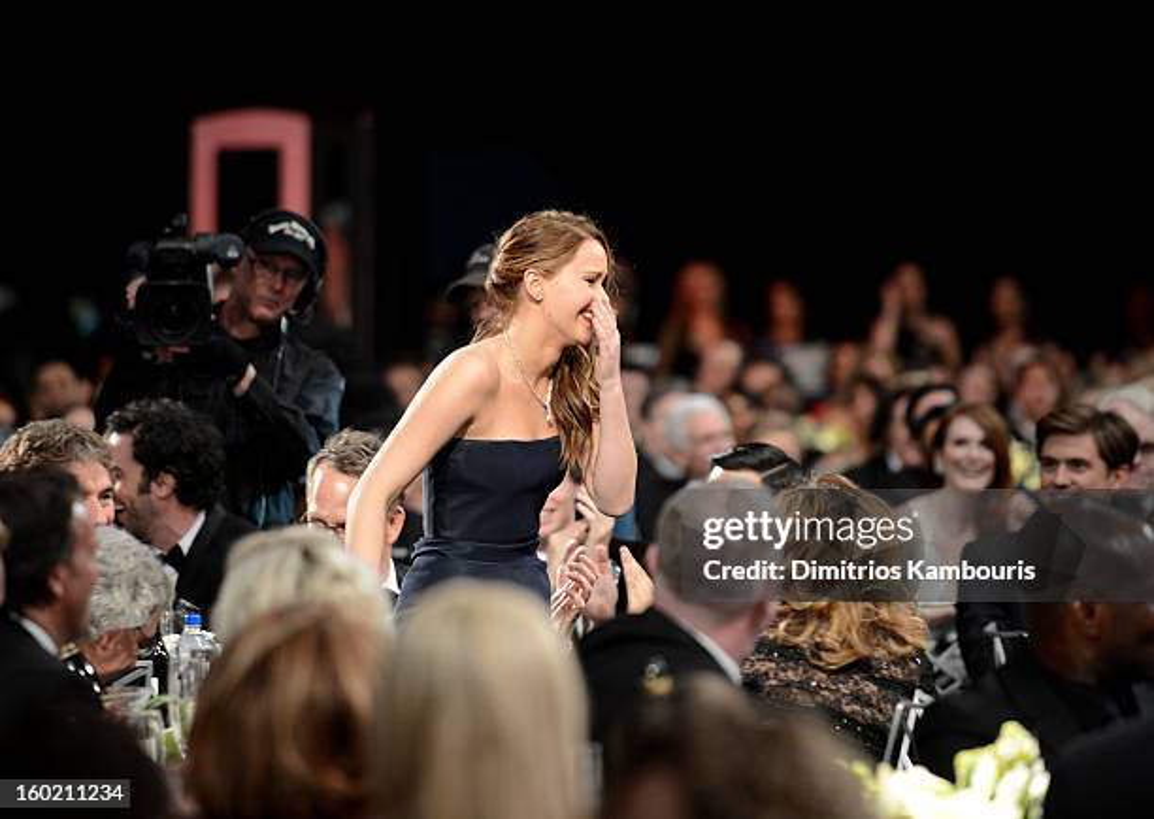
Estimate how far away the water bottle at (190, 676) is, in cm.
809.4
